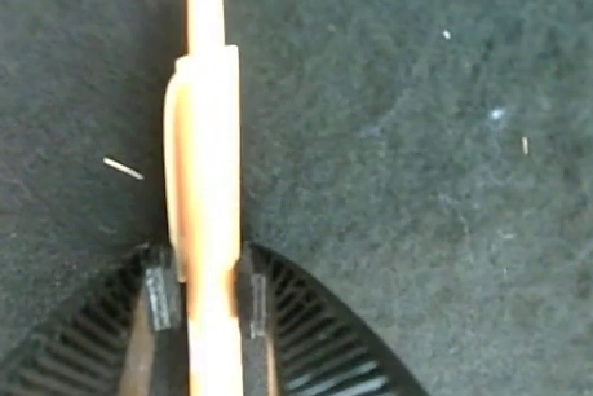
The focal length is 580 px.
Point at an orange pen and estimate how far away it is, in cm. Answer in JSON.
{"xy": [204, 140], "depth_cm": 10.3}
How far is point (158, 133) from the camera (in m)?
0.112
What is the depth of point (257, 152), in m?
0.114
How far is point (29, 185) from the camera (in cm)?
11.5
